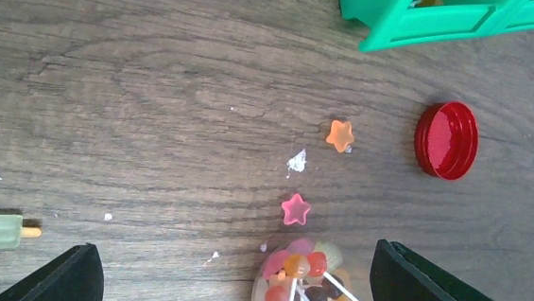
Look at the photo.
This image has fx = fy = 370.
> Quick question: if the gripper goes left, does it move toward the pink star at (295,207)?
No
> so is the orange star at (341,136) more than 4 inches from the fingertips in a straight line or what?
Yes
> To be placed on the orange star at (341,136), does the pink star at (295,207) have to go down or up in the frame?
up
